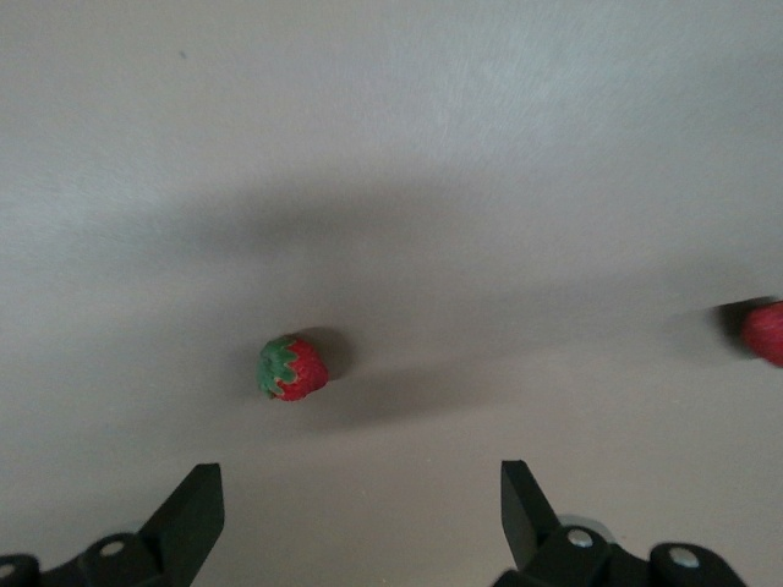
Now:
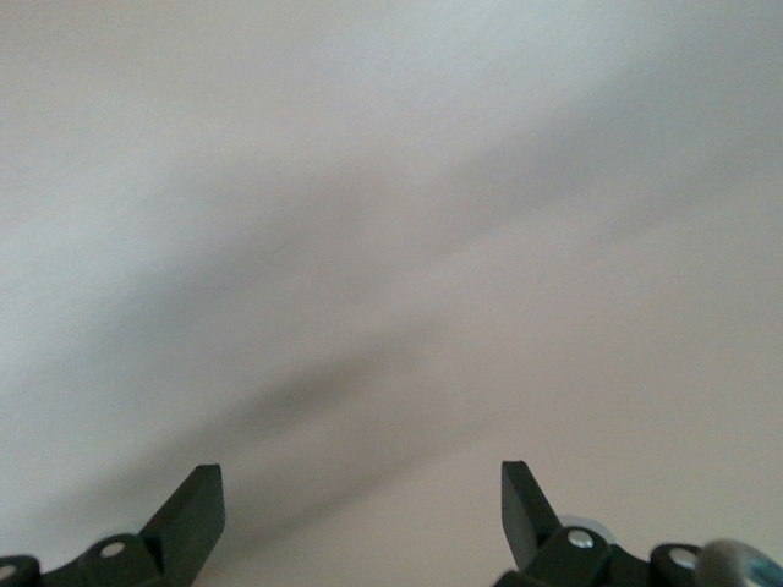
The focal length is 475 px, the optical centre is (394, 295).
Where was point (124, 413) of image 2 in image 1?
out of view
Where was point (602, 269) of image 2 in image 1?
[158, 407]
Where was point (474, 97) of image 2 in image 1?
[1, 177]
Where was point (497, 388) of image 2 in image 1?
[38, 501]
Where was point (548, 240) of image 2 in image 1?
[94, 357]
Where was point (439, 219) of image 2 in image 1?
out of view
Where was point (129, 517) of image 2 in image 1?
out of view
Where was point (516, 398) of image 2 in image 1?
[62, 518]
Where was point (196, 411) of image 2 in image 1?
out of view
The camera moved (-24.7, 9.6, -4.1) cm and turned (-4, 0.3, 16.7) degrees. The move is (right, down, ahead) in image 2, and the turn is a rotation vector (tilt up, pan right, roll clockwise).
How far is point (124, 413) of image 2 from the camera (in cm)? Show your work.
Same point in image 1: out of view, so can't triangulate
Depth ≈ 32.1 cm
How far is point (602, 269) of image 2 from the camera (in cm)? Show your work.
Same point in image 1: (158, 407)
Lens distortion: small
With the camera's turn undone = (158, 407) rotated by (4, -0.3, -16.7) degrees = (196, 435)
Parallax in x = 196 − 602 = -406 px
Pixels from centre = 196 − 394 = -198 px
Depth = (focal length × move right − pixels from centre × move ahead) ÷ parallax = (475 × (-24.7) − (-198) × (-4.1)) ÷ (-406) = (-11732.5 − 811.8) ÷ (-406) = -12544.3 ÷ (-406) = 30.9 cm
